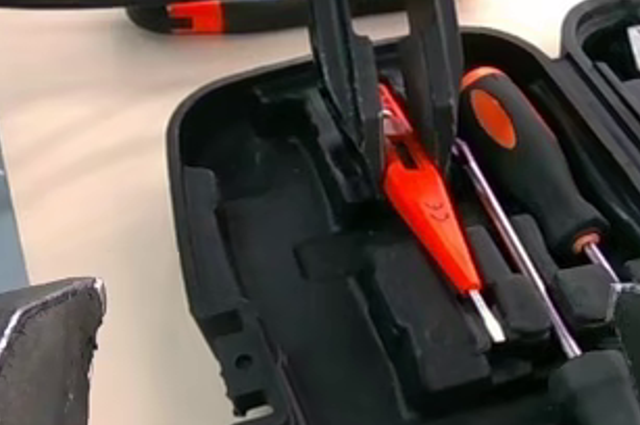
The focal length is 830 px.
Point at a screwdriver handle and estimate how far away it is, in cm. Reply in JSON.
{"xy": [513, 144], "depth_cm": 27.2}
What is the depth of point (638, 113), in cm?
27.3
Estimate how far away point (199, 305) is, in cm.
23.0
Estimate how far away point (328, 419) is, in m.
0.23
